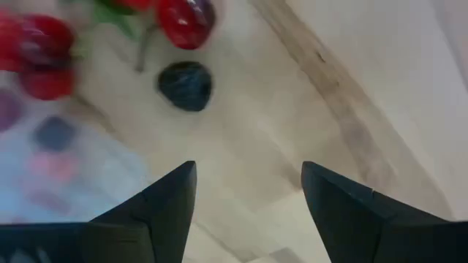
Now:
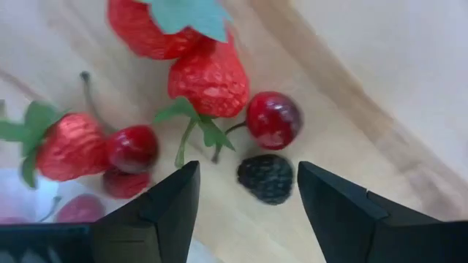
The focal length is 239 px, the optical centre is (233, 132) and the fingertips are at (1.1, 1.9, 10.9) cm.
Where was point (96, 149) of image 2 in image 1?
[5, 39]
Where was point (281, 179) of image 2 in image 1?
[199, 85]
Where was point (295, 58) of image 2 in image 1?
out of view
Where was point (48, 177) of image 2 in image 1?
out of view
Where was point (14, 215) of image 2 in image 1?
out of view
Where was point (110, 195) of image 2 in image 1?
[29, 94]
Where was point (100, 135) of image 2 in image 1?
[8, 22]
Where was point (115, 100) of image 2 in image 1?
out of view
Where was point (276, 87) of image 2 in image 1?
out of view
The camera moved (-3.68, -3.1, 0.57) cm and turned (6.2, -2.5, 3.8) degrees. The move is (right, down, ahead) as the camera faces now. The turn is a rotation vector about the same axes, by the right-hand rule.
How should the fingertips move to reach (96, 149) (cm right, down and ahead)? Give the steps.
Match in image 1: (5, 39)
Lens distortion: small
Without the rotation = (5, 39) rotated by (-6.2, 2.5, -3.8) degrees = (26, 84)
Disparity in x = 26 - 96 = -70 px
Pixels from centre = 26 - 233 = -207 px
Depth = (focal length * move right - pixels from centre * move ahead) / disparity = (239 * (-3.68) - (-207) * 0.57) / (-70) = (-879.52 - (-117.99)) / (-70) = -761.53 / (-70) = 10.9 cm
Right of the camera = (x - centre x) * depth / focal length = (96 - 233) * 10.9 / 239 = -6.2 cm
Down from the camera = (y - centre y) * depth / focal length = (149 - 132) * 10.9 / 239 = 0.8 cm
From the fingertips = (right, down, depth) - fingertips = (-6.2, 0.8, 10.9) - (1.1, 1.9, 10.9) = (-7.3, -1.1, 0.0) cm
If I closed now, would that point be between the fingertips? no
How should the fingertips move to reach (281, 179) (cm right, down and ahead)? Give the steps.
Match in image 1: (199, 85)
Lens distortion: small
Without the rotation = (199, 85) rotated by (-6.2, 2.5, -3.8) degrees = (208, 114)
Disparity in x = 208 - 281 = -73 px
Pixels from centre = 208 - 233 = -25 px
Depth = (focal length * move right - pixels from centre * move ahead) / disparity = (239 * (-3.68) - (-25) * 0.57) / (-73) = (-879.52 - (-14.25)) / (-73) = -865.27 / (-73) = 11.9 cm
Right of the camera = (x - centre x) * depth / focal length = (281 - 233) * 11.9 / 239 = 2.4 cm
Down from the camera = (y - centre y) * depth / focal length = (179 - 132) * 11.9 / 239 = 2.3 cm
From the fingertips = (right, down, depth) - fingertips = (2.4, 2.3, 11.9) - (1.1, 1.9, 10.9) = (1.3, 0.4, 1.0) cm
If I closed now, would that point be between the fingertips? maybe
